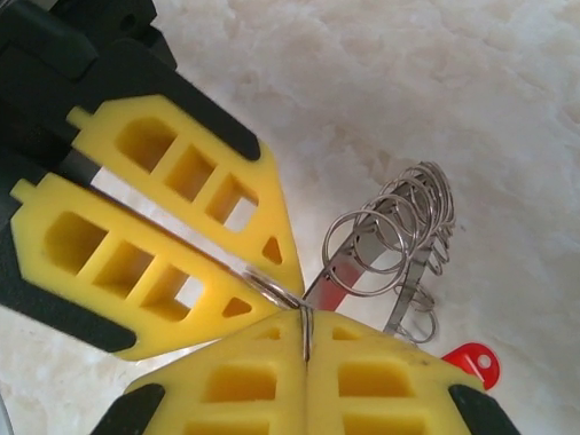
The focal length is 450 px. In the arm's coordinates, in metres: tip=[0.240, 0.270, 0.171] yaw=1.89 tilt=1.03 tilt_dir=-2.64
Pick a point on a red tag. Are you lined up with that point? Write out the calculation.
Red tag: at (475, 360)
Going straight down, the gripper lands at: (396, 396)
Gap right in the picture ≈ 0.041 m
Gap up in the picture ≈ 0.015 m
Picture right, in the arm's axes = (cos(yaw), sin(yaw)) = (cos(1.89), sin(1.89)) = (-0.314, 0.949)
Picture up, in the arm's axes = (-sin(yaw), cos(yaw)) = (-0.949, -0.314)
Move = gap right × picture right + gap up × picture up = 0.041 × (-0.314, 0.949) + 0.015 × (-0.949, -0.314) = (-0.027, 0.034) m
Goal = tip + move = (0.240, 0.270) + (-0.027, 0.034) = (0.213, 0.304) m
Distance to move = √((-0.027)² + 0.034²) = 0.043 m
Lined up (within 0.02 m)? 0.043 ≥ 0.02, so no
